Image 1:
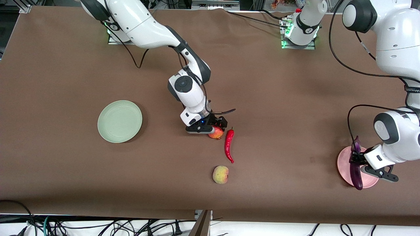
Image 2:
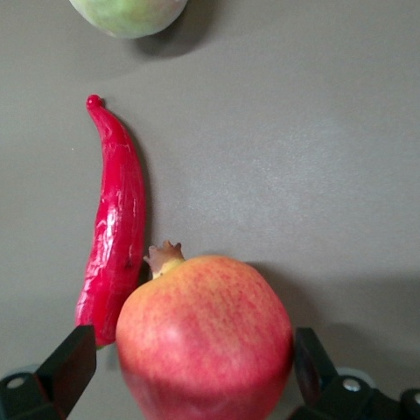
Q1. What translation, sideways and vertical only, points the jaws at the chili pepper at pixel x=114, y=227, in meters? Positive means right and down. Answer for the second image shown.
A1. [-0.05, -0.05]

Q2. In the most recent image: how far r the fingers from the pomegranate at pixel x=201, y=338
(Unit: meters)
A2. 0.04

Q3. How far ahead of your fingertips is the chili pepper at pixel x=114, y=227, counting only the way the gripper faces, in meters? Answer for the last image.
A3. 0.04

